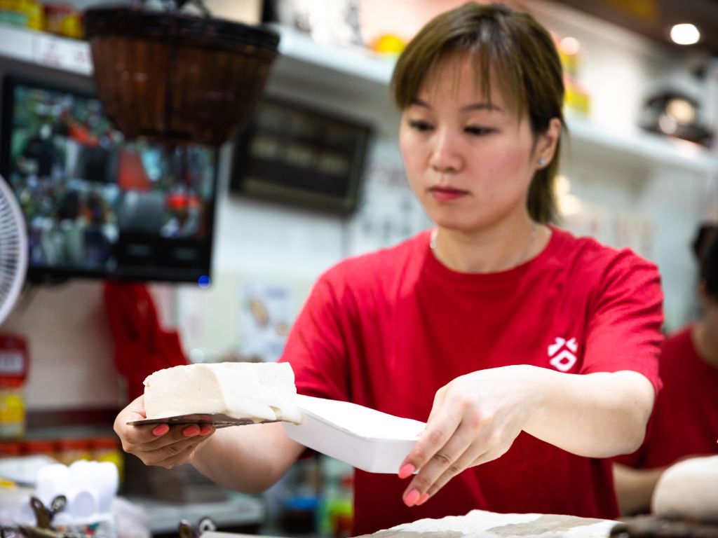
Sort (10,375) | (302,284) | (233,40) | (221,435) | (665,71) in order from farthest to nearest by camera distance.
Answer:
(665,71) → (302,284) → (10,375) → (233,40) → (221,435)

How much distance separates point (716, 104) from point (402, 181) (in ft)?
8.31

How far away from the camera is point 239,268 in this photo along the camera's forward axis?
123 inches

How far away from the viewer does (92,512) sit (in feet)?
4.67

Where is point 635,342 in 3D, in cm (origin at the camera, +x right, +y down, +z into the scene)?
(39, 10, 133)

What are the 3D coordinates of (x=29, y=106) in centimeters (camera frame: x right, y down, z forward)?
(-84, -41, 239)

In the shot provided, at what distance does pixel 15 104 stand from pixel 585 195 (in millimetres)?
2957

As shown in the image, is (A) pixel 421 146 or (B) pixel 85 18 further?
(B) pixel 85 18

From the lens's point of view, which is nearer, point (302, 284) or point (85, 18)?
point (85, 18)

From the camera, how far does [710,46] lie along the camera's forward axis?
4.77 meters

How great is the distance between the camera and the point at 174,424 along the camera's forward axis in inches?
42.6

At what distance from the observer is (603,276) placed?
59.1 inches

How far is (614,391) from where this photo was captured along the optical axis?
3.93 feet

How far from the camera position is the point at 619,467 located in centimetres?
246

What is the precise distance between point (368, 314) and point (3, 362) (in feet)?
4.24

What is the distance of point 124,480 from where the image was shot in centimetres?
262

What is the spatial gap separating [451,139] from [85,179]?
4.47 ft

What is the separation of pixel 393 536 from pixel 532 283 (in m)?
0.58

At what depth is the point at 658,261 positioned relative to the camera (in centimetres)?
498

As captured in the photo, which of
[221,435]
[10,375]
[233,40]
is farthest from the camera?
[10,375]

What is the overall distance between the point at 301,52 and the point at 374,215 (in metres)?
0.84

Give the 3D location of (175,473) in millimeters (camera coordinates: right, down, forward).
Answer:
(-493, 550, 2531)
